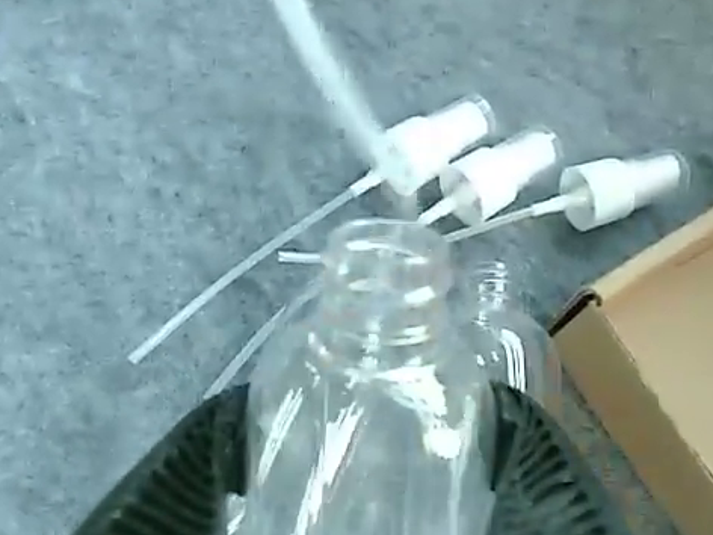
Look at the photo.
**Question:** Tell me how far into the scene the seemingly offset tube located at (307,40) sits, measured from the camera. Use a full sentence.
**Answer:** The z-distance from the camera to the seemingly offset tube located at (307,40) is 26.4 centimetres.

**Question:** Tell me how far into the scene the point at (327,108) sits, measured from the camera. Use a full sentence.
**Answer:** The z-distance from the camera to the point at (327,108) is 25.2 centimetres.

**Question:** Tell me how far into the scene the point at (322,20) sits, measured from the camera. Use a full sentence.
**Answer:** The z-distance from the camera to the point at (322,20) is 26.8 centimetres.

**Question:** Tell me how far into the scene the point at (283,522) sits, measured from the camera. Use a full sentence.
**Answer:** The z-distance from the camera to the point at (283,522) is 11.5 centimetres.

